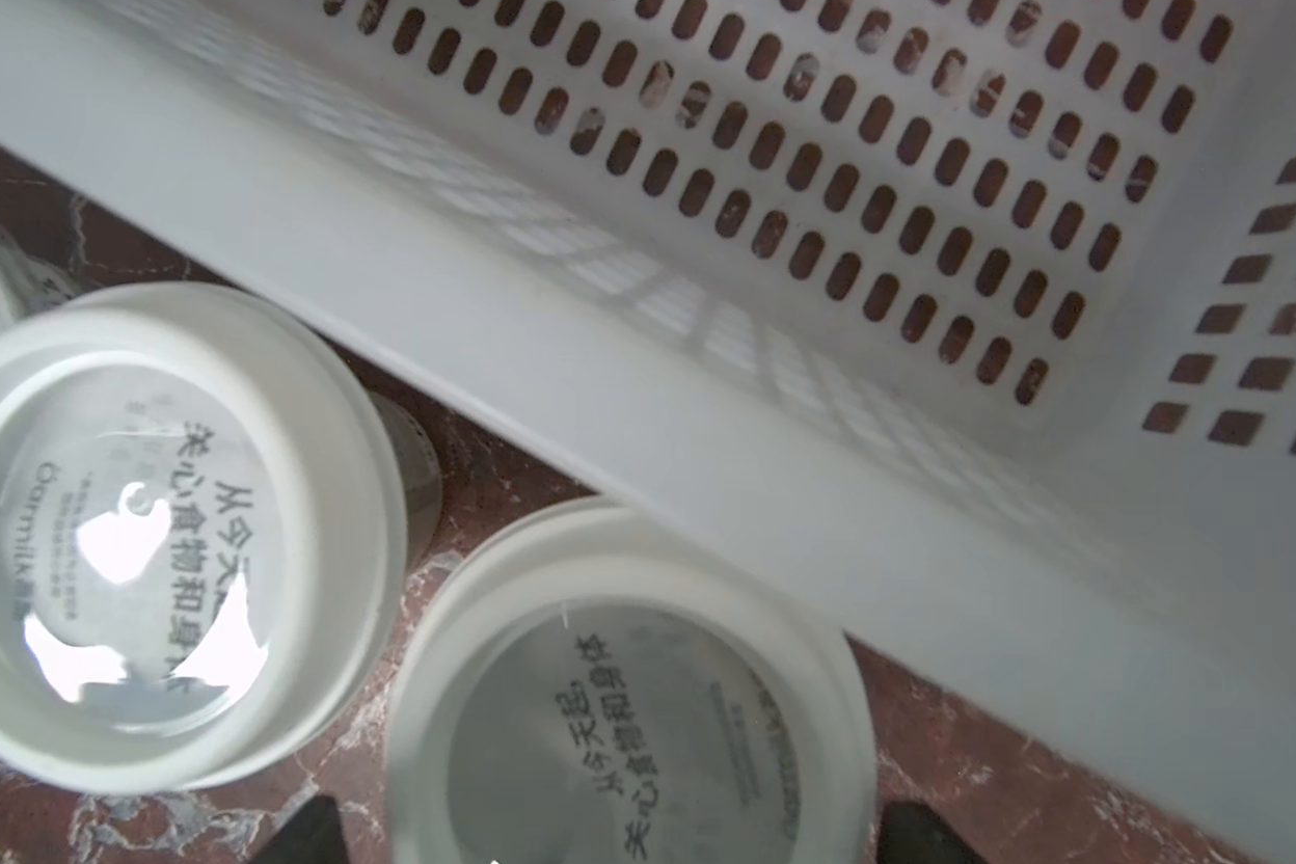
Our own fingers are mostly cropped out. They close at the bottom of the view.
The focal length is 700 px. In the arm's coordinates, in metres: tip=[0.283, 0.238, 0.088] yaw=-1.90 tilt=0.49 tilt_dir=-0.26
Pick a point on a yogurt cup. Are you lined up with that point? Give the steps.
Yogurt cup: pixel (635, 729)
Where the gripper would land: (622, 671)
Error right in the picture: about 0.003 m
Error up in the picture: about 0.015 m, after correcting for the viewing angle (in raw pixels, the point is below the landing spot)
Picture right, in the arm's axes = (cos(yaw), sin(yaw)) = (cos(-1.90), sin(-1.90)) = (-0.323, -0.946)
Picture up, in the arm's axes = (-sin(yaw), cos(yaw)) = (0.946, -0.323)
Move = error right * picture right + error up * picture up = 0.003 * (-0.323, -0.946) + 0.015 * (0.946, -0.323) = (0.013, -0.008) m
Goal = tip + move = (0.283, 0.238) + (0.013, -0.008) = (0.296, 0.230) m
Distance to move = sqrt(0.013^2 + (-0.008)^2) = 0.015 m
Lined up (within 0.02 m)? 0.015 < 0.02, so yes
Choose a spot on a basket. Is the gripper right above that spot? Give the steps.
Basket: pixel (994, 206)
Where the gripper would land: (622, 671)
Error right in the picture: about 0.083 m
Error up in the picture: about 0.102 m
Picture right, in the arm's axes = (cos(yaw), sin(yaw)) = (cos(-1.90), sin(-1.90)) = (-0.323, -0.946)
Picture up, in the arm's axes = (-sin(yaw), cos(yaw)) = (0.946, -0.323)
Move = error right * picture right + error up * picture up = 0.083 * (-0.323, -0.946) + 0.102 * (0.946, -0.323) = (0.070, -0.111) m
Goal = tip + move = (0.283, 0.238) + (0.070, -0.111) = (0.353, 0.127) m
Distance to move = sqrt(0.070^2 + (-0.111)^2) = 0.131 m
Lined up (within 0.02 m)? 0.131 >= 0.02, so no
